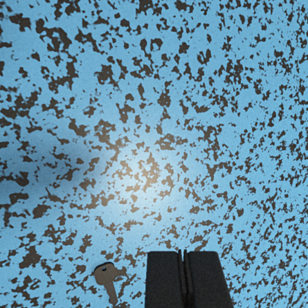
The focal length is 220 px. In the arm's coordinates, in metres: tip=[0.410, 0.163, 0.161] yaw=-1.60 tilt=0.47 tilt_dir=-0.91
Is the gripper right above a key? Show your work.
Key: at (107, 279)
Spot straight below the gripper: (126, 195)
Error right in the picture ≈ -0.020 m
Error up in the picture ≈ -0.077 m
Picture right, in the arm's axes = (cos(yaw), sin(yaw)) = (cos(-1.60), sin(-1.60)) = (-0.029, -1.000)
Picture up, in the arm's axes = (-sin(yaw), cos(yaw)) = (1.000, -0.029)
Move = error right × picture right + error up × picture up = -0.020 × (-0.029, -1.000) + (-0.077) × (1.000, -0.029) = (-0.076, 0.022) m
Goal = tip + move = (0.410, 0.163) + (-0.076, 0.022) = (0.334, 0.185) m
Distance to move = √((-0.076)² + 0.022²) = 0.079 m
Lined up (within 0.02 m)? 0.079 ≥ 0.02, so no
